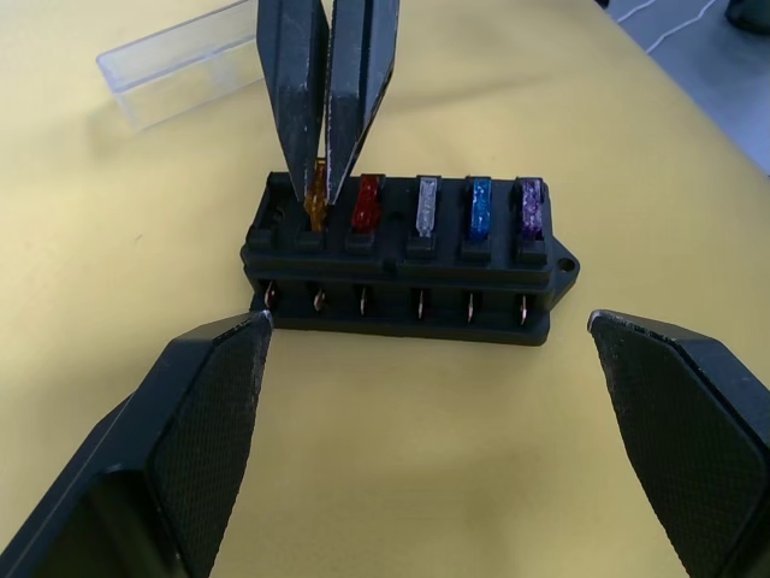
[request] Find the distance between the red fuse seen at (365, 222) and the camera. Measure in inches.
[reply] 5.6 inches
[request] Is the fuse box seen at (426, 255) more than 1.3 inches wide, edge to edge?
[reply] Yes
[request] Along whichever side is longest, how long is the fuse box seen at (426, 255), in inches?
[reply] 4.3 inches
[request] Tell me how far into the scene the purple fuse seen at (531, 186) sits, measured from the camera. Measure in inches.
[reply] 5.7 inches
[request] If you measured straight from the purple fuse seen at (531, 186) to the fuse box seen at (426, 255) with a ruler, what would you get, in inches?
[reply] 1.6 inches
